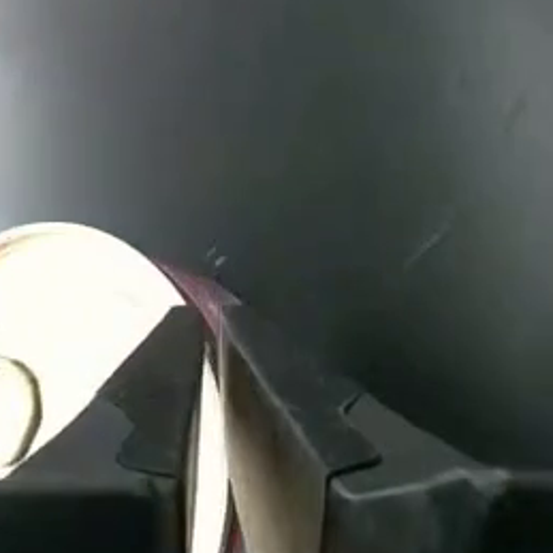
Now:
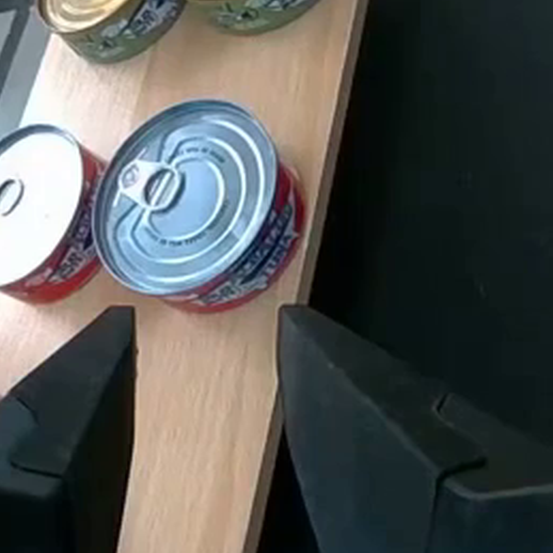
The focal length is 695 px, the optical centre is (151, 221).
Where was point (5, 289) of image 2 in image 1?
out of view
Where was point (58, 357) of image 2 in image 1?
on the gripper
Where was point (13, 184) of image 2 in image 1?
out of view
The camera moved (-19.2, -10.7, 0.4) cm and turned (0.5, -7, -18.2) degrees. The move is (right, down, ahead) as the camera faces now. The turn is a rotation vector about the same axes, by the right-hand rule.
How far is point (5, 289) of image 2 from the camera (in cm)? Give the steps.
In image 1: out of view, so can't triangulate
Depth ≈ 32.2 cm
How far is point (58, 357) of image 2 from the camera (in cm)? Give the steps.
In image 1: it moves with the camera, so can't triangulate
Depth ≈ 8.4 cm
